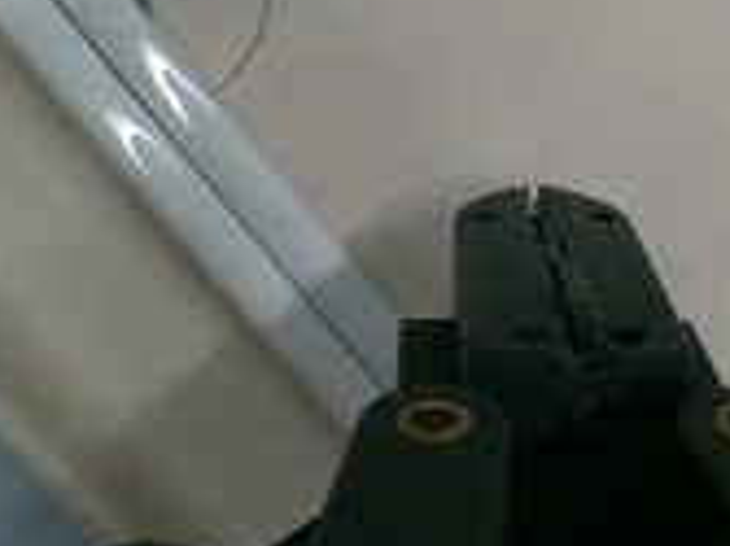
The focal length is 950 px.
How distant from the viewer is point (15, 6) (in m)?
0.125

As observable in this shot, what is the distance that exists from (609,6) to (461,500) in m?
0.090

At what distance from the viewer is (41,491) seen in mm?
114

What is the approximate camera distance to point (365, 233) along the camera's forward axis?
4.77 inches

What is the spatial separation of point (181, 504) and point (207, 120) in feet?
0.155

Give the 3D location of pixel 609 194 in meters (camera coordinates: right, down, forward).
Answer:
(0.033, -0.010, 0.124)

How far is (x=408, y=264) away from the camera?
12.0 cm

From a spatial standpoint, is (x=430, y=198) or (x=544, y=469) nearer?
(x=544, y=469)

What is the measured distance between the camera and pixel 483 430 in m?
0.069

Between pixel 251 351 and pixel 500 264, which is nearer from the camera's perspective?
pixel 500 264

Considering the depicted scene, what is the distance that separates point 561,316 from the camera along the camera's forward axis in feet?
0.264

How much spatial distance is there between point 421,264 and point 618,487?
0.164 ft

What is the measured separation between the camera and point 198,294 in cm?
11.8

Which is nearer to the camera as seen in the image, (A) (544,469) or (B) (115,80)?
(A) (544,469)

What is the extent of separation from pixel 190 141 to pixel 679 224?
65 mm

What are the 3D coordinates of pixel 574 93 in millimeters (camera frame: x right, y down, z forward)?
(29, -24, 126)

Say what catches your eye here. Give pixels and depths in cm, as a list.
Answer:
- chopsticks [72, 37]: 12.4 cm

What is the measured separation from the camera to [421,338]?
0.088m
